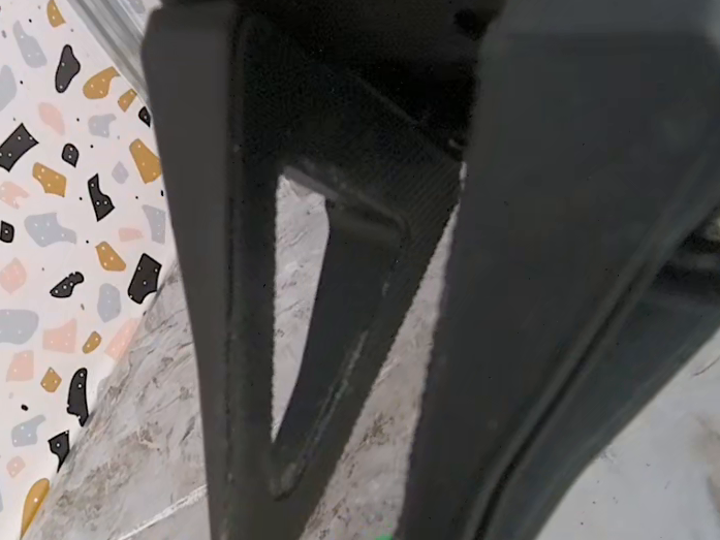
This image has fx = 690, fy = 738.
Query: Tell me the distance between point (312,371) and point (282,539). I need it in cm. Return JSON.
Result: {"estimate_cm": 3}
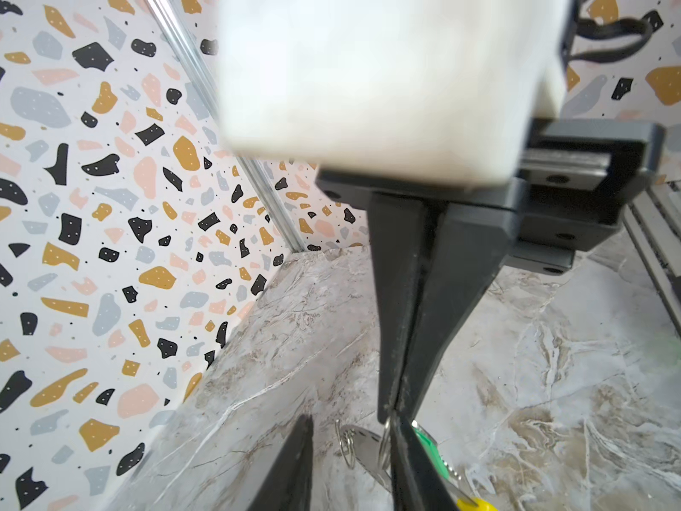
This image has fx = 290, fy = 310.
Query: Tell me the distance between point (250,443) and point (52,435). I need it in cm. Return JSON.
Result: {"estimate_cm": 29}
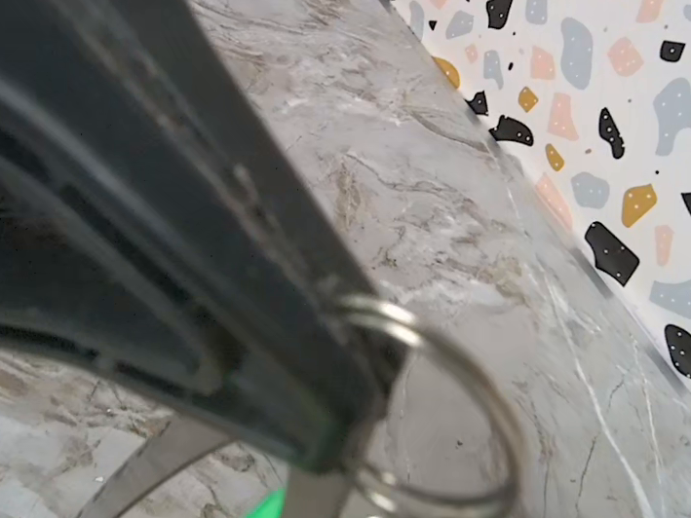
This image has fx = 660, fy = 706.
Query: Tell me the distance between point (567,240) and point (671,343). I need it in cm. Return JSON.
Result: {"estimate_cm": 12}
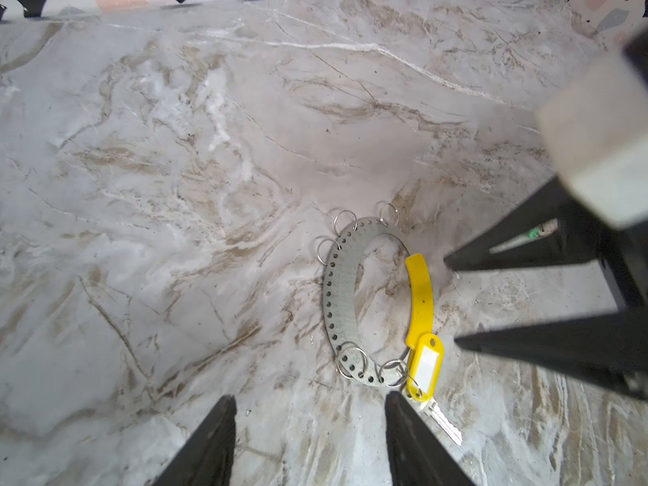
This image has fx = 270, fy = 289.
Query: Tell me the distance between point (622,440) and point (364,396). I need it in cm. Return JSON.
Result: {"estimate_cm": 22}
